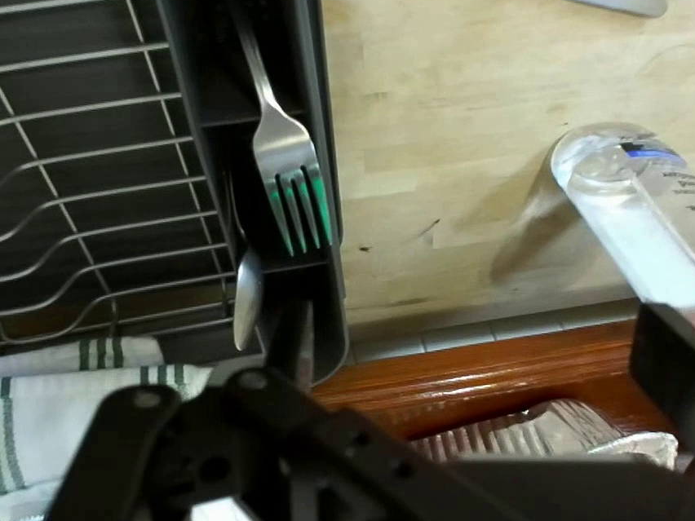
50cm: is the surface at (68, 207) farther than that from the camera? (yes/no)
no
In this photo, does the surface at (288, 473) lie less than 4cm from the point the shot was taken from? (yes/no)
no
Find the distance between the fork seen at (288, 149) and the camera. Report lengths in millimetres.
272mm
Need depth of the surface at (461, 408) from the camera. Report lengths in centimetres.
44.9cm
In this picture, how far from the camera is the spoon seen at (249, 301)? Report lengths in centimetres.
33.2cm
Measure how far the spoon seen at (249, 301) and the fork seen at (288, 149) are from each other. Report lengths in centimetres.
9.8cm
